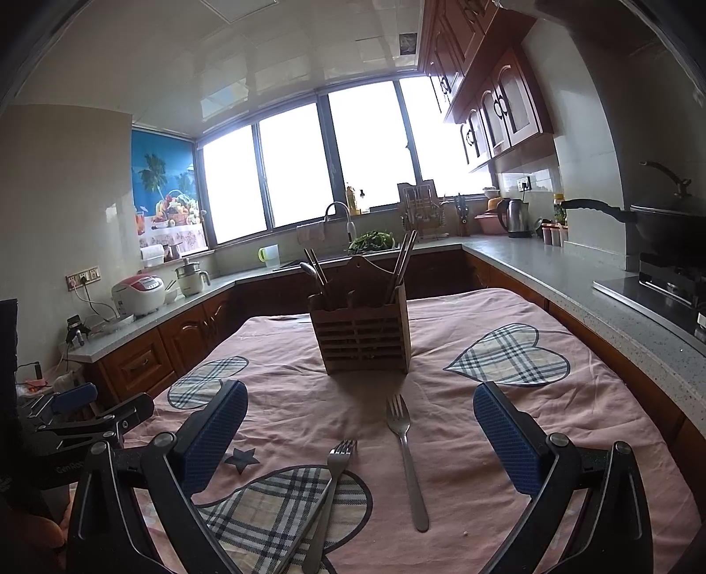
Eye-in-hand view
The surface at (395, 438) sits 28.3 cm from the camera.
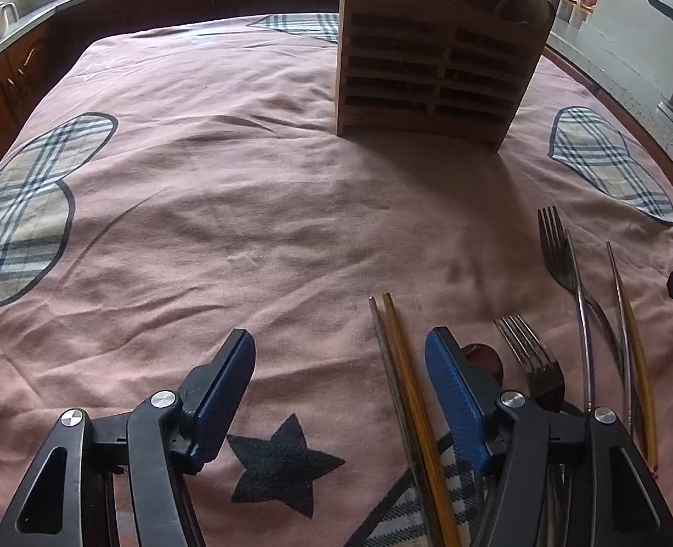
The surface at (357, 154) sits 22.3 cm from the camera.
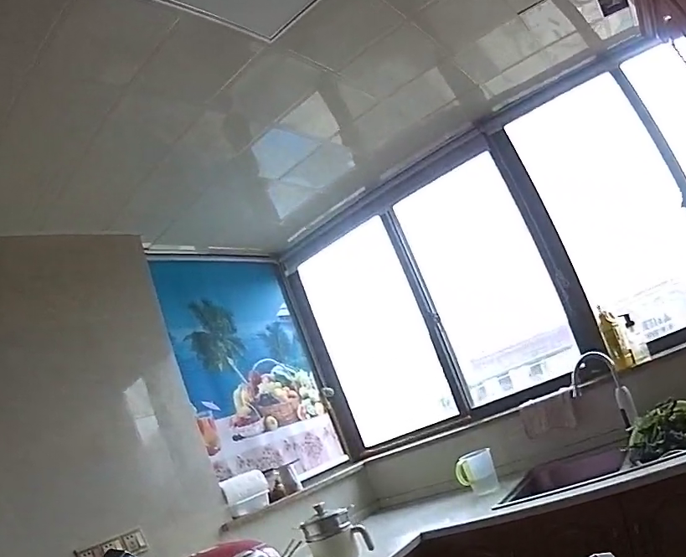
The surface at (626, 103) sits 191.8 cm from the camera.
